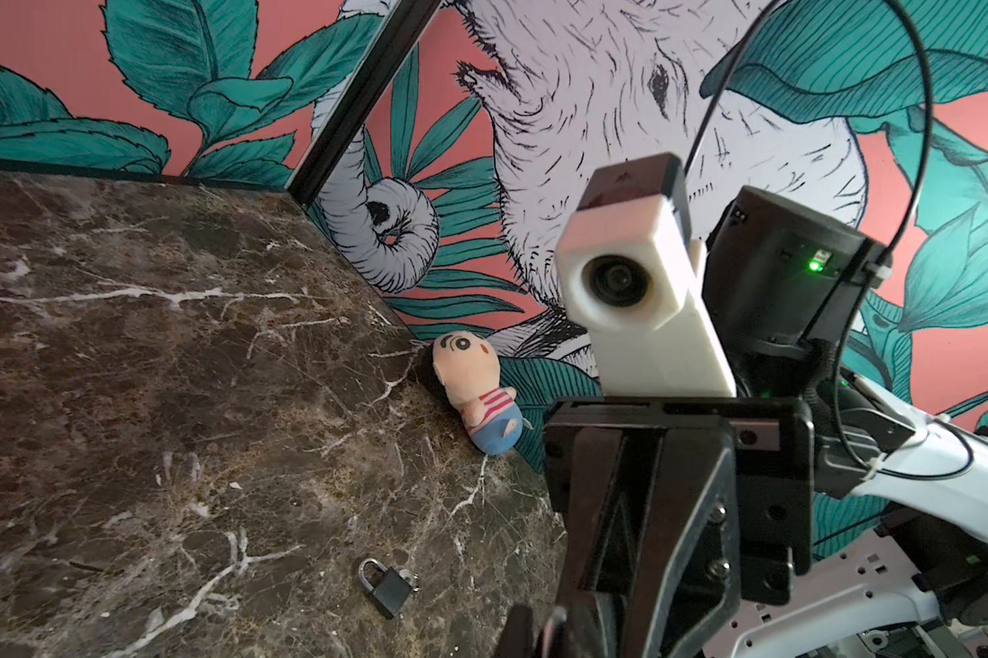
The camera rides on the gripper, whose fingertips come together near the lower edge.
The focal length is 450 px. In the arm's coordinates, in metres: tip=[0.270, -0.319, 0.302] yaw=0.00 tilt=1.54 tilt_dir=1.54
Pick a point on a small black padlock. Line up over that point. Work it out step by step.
Small black padlock: pixel (390, 594)
Where the gripper would land: (539, 630)
Gap right in the image ≈ 0.082 m (measured in the arm's xy plane; from this camera angle, the point appears left of the landing spot)
Gap up in the image ≈ 0.197 m
Image right, in the arm's axes = (cos(yaw), sin(yaw)) = (cos(0.00), sin(0.00)) = (1.000, 0.000)
Image up, in the arm's axes = (-sin(yaw), cos(yaw)) = (0.000, 1.000)
Move = gap right · image right + gap up · image up = 0.082 · (1.000, 0.000) + 0.197 · (0.000, 1.000) = (0.082, 0.197) m
Target = tip + move = (0.270, -0.319) + (0.082, 0.197) = (0.352, -0.122) m
Distance to move = √(0.082² + 0.197²) = 0.213 m
Lined up before moving (within 0.02 m)? 0.213 ≥ 0.02, so no
